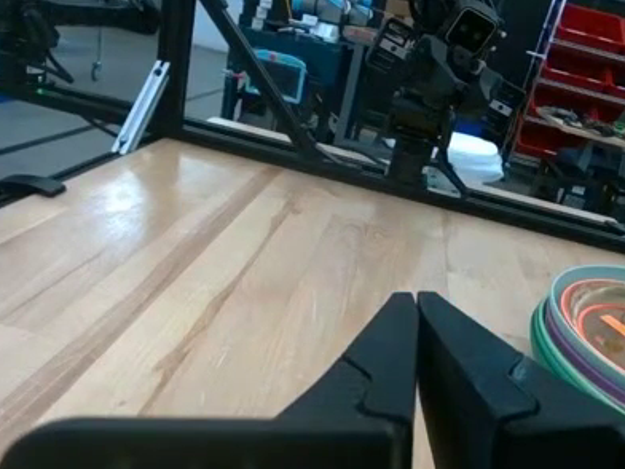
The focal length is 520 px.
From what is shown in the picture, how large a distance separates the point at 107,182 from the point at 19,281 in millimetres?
218

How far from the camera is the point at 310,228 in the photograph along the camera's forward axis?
583 millimetres

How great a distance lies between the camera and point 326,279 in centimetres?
48.1

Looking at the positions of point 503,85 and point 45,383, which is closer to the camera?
point 45,383

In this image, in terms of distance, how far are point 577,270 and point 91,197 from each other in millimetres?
480

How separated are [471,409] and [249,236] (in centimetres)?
47.2

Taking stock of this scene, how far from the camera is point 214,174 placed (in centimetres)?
68.0

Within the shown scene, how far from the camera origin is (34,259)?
426mm

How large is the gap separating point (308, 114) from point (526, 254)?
238.3cm

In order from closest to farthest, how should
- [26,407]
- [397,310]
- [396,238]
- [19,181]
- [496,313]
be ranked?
[397,310] < [26,407] < [496,313] < [19,181] < [396,238]

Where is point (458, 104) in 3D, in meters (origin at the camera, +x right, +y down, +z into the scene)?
(0.161, -0.143, 0.552)

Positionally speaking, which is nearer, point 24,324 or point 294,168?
point 24,324

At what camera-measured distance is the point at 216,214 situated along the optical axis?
571 mm

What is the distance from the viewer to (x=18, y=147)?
9.266 ft

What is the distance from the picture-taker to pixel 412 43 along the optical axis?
546 mm

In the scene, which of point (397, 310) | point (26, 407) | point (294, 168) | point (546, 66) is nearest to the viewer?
point (397, 310)

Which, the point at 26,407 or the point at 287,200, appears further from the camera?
the point at 287,200

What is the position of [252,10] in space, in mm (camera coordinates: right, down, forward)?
(-327, -1247, 2874)

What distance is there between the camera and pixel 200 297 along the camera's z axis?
1.369 ft

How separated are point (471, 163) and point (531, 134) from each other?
1590mm

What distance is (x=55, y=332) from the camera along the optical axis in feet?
1.15

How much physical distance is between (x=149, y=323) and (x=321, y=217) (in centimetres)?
28.4

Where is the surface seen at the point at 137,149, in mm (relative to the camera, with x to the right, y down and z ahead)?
(-232, -115, 713)
